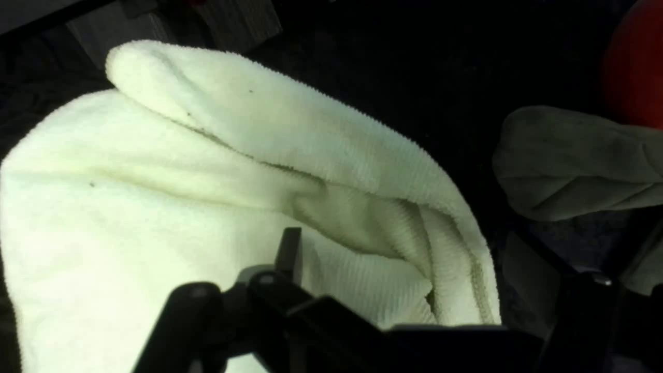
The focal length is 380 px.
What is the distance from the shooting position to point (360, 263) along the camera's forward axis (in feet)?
0.51

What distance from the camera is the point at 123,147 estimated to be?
16.2cm

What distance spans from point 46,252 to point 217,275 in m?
0.08

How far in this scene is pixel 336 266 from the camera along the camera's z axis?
15.5cm

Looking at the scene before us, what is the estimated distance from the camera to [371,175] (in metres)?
0.15

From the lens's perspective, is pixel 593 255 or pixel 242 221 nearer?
pixel 242 221

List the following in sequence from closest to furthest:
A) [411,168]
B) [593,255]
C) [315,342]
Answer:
[315,342], [411,168], [593,255]

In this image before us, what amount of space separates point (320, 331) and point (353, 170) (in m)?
0.08

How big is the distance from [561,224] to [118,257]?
21.9 cm

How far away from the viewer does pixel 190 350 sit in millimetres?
86

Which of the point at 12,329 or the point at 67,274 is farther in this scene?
the point at 12,329

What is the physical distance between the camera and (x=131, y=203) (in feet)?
0.53

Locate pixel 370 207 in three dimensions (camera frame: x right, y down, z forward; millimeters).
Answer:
(16, 8, 166)

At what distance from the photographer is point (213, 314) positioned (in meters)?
0.10

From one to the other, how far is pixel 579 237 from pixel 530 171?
6.3 centimetres

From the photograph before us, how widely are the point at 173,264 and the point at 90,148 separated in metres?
0.06

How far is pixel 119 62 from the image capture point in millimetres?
153

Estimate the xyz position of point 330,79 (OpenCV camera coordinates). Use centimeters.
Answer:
(-0.2, -5.8, 20.0)

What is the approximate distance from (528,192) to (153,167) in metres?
0.17

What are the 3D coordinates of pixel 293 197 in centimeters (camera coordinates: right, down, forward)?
(-1.8, 0.4, 16.8)

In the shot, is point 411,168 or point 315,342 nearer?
point 315,342

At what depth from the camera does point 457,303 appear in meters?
0.16

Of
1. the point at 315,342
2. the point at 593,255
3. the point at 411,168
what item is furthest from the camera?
the point at 593,255
